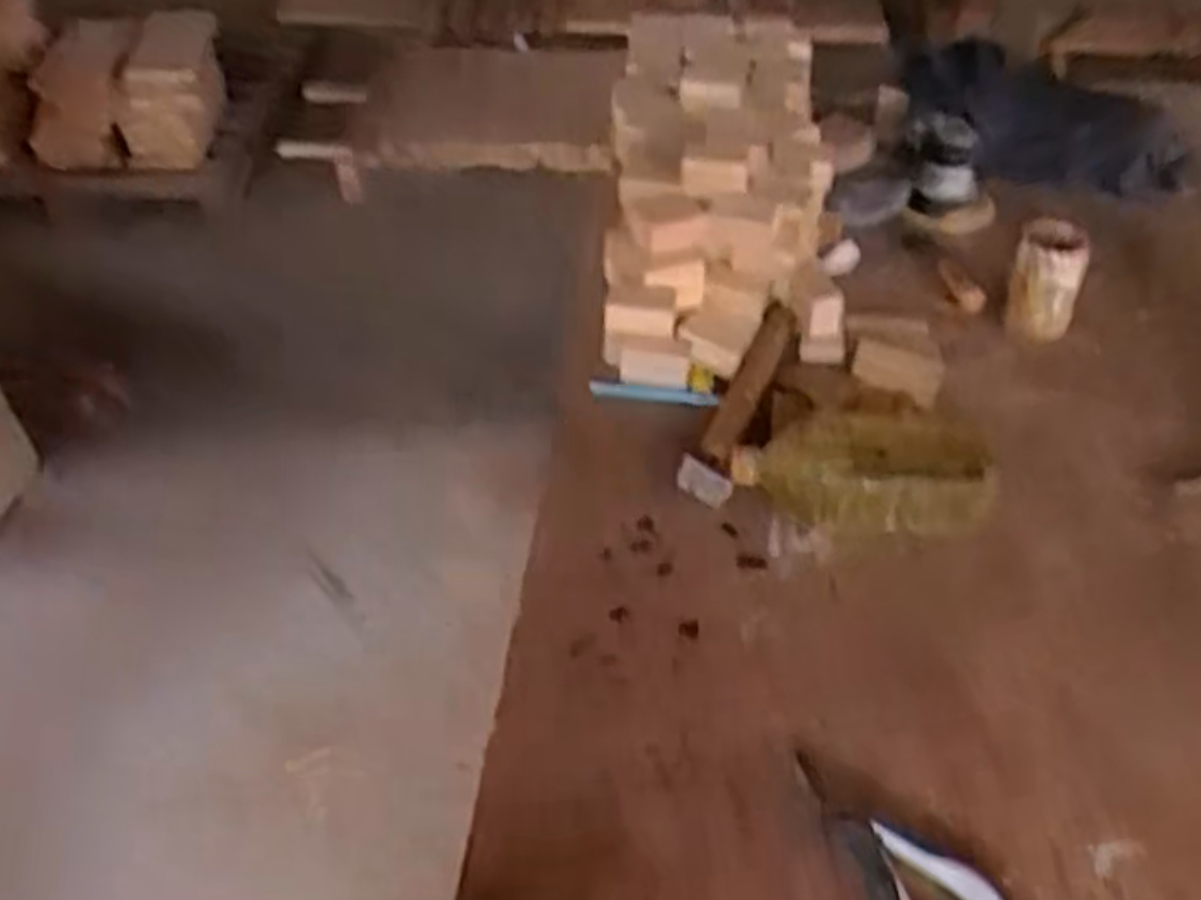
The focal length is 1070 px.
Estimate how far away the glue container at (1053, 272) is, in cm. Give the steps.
Opposite edges: (1064, 220), (1025, 338)
True span ≈ 12.1 cm
Span in pixels = √((1064 - 1025)² + (338 - 220)²) = 124 px
Depth = focal length × true span / span in pixels = 1070 × 12.1 / 124 = 104.4 cm
